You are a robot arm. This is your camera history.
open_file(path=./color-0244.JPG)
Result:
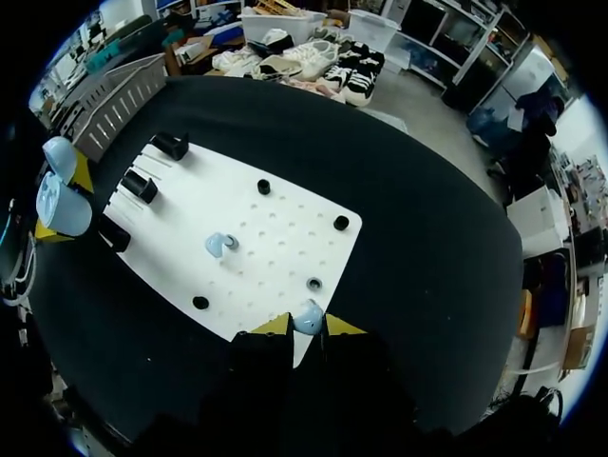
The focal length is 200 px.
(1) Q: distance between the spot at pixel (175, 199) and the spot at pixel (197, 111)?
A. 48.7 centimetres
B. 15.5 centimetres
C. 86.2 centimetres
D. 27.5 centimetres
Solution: B
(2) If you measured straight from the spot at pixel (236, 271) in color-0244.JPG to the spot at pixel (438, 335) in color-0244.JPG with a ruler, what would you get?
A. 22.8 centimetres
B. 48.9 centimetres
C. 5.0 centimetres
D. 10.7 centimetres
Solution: A
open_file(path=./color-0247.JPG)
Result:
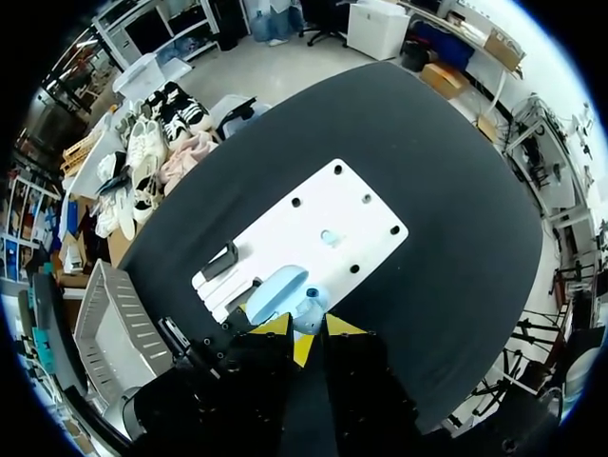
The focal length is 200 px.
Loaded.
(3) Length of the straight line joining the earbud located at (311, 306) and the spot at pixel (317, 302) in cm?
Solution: 0.4 centimetres
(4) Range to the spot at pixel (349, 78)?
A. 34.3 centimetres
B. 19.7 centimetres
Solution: A
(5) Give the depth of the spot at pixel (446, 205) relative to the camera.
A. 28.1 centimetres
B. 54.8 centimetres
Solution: A
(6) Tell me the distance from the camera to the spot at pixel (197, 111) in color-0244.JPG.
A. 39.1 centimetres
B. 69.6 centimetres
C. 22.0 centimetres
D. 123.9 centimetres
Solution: C
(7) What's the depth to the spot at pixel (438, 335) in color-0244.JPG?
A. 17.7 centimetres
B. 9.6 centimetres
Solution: A
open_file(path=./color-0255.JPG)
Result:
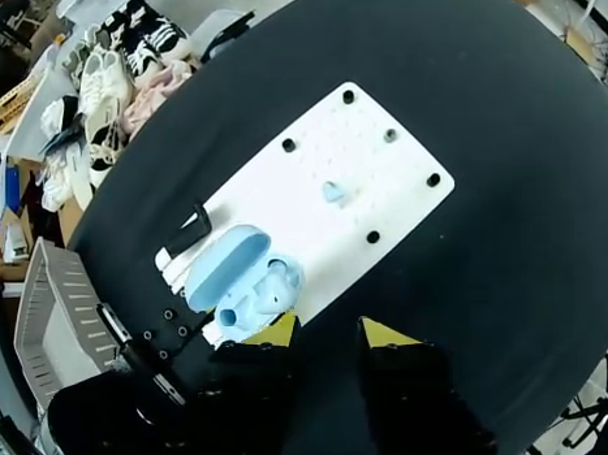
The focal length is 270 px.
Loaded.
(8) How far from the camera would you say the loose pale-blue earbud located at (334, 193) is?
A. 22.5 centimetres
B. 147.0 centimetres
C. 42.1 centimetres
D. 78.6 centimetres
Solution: A
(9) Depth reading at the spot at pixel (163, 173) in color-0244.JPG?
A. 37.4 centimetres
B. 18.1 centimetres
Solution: B
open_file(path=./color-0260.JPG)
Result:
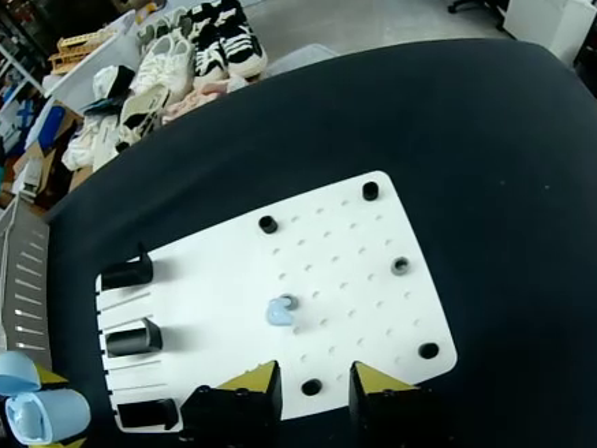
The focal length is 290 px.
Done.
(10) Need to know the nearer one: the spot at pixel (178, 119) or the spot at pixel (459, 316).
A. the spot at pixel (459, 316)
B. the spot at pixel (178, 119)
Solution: A
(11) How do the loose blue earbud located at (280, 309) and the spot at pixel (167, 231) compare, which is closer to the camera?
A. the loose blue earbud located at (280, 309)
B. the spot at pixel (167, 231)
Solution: A
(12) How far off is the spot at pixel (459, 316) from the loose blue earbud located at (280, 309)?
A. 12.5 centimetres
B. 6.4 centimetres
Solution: A
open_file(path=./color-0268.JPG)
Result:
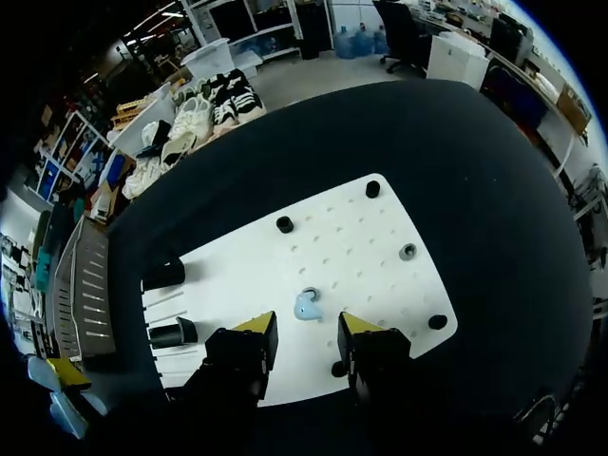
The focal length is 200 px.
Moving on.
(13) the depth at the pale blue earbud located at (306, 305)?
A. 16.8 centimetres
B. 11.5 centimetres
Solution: B
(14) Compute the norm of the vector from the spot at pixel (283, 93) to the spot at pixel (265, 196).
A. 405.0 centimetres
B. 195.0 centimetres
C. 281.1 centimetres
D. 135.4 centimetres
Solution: B
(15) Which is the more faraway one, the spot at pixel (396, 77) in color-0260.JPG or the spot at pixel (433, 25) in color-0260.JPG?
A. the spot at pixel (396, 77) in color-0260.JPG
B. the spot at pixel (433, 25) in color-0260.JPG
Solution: B
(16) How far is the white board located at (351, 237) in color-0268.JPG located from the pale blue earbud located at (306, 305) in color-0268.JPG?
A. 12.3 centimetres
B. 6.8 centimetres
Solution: B
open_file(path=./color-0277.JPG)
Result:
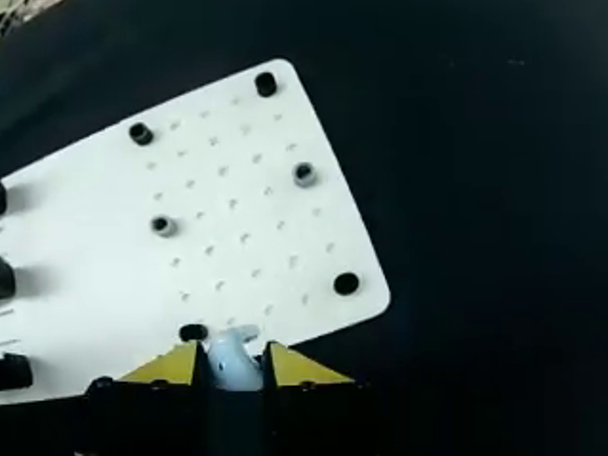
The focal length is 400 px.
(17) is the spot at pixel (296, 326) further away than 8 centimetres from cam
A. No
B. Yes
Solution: B
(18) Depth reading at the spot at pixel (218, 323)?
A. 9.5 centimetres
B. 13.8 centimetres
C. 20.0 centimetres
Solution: C
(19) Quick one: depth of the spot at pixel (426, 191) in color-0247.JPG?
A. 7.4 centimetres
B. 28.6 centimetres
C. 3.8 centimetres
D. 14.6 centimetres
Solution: B
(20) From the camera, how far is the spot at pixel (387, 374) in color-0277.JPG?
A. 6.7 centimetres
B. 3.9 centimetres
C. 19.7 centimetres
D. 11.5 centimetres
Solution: C
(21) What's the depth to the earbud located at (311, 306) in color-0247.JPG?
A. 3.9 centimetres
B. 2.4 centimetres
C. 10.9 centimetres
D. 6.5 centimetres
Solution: C
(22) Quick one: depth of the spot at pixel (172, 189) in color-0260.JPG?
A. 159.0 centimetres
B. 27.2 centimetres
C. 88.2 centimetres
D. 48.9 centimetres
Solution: B
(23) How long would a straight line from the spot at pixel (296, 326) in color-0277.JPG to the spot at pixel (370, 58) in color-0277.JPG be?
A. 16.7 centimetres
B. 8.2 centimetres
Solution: A
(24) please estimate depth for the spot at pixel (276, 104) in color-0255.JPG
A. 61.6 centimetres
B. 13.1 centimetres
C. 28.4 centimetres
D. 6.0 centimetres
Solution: C
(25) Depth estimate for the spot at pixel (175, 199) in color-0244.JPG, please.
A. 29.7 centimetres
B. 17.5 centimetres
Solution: B
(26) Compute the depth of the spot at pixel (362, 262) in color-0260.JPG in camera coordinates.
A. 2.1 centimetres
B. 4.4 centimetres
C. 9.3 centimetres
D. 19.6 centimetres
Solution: D
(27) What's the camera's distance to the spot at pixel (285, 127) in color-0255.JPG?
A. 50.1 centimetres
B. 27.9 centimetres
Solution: B
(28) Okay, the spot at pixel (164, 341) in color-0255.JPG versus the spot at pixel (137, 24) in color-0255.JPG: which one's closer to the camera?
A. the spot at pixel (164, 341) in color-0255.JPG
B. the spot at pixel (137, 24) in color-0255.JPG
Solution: A
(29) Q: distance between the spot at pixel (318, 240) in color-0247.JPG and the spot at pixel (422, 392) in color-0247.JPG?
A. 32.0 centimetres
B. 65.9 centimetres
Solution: A
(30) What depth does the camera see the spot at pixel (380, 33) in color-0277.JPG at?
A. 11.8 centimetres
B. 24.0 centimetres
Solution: B
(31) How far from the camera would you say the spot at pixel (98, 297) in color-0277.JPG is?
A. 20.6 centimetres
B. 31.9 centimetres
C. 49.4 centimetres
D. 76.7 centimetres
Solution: A
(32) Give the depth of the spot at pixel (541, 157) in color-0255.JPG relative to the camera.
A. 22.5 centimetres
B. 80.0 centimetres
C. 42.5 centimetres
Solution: A
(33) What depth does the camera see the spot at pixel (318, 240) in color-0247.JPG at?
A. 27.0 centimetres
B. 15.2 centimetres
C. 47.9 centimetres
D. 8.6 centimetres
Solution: A
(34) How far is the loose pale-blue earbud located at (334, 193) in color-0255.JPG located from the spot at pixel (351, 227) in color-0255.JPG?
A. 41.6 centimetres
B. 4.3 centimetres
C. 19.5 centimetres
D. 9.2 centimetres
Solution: B
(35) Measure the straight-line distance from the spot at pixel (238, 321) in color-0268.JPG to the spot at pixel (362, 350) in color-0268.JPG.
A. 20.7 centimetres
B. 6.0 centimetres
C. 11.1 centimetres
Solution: C
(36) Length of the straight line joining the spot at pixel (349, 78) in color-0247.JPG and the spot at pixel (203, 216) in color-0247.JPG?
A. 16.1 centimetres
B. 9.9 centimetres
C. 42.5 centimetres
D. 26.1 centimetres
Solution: C
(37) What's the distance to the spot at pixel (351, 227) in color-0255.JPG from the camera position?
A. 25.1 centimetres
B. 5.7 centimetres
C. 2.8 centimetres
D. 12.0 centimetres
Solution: A
